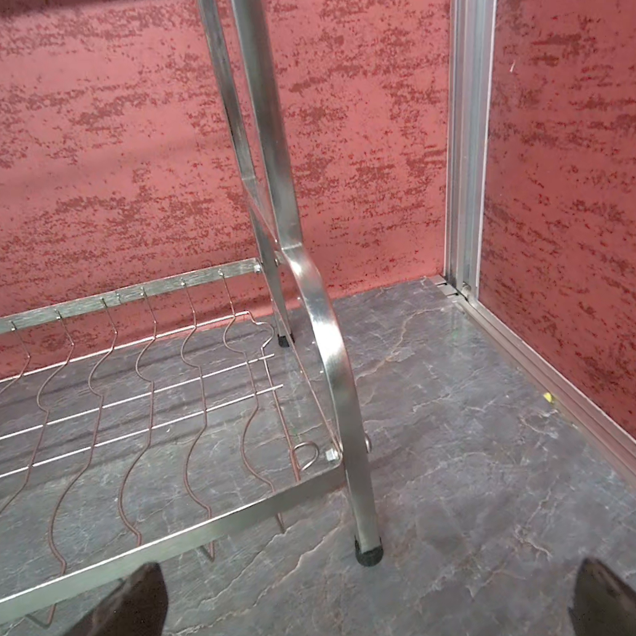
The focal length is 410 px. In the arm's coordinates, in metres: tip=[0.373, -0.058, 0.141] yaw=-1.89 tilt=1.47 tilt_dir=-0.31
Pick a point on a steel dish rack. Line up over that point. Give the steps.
Steel dish rack: pixel (48, 434)
Spot straight below the gripper: below the picture
Error right in the picture ≈ -0.282 m
Error up in the picture ≈ 0.205 m
Picture right, in the arm's axes = (cos(yaw), sin(yaw)) = (cos(-1.89), sin(-1.89)) = (-0.314, -0.949)
Picture up, in the arm's axes = (-sin(yaw), cos(yaw)) = (0.949, -0.314)
Move = error right × picture right + error up × picture up = -0.282 × (-0.314, -0.949) + 0.205 × (0.949, -0.314) = (0.283, 0.203) m
Target = tip + move = (0.373, -0.058) + (0.283, 0.203) = (0.656, 0.145) m
Distance to move = √(0.283² + 0.203²) = 0.348 m
Lined up before moving (within 0.02 m)? 0.348 ≥ 0.02, so no
